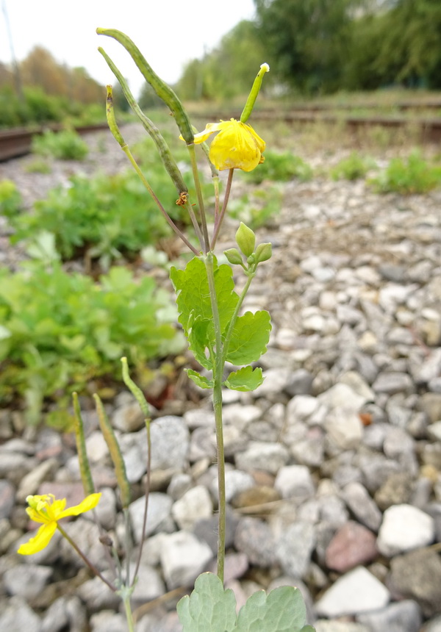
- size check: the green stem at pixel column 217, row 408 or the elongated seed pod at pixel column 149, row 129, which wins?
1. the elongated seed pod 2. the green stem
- 2
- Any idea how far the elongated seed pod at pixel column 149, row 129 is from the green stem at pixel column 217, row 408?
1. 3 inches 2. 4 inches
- 1
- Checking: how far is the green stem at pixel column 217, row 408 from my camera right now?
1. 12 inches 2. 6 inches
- 2
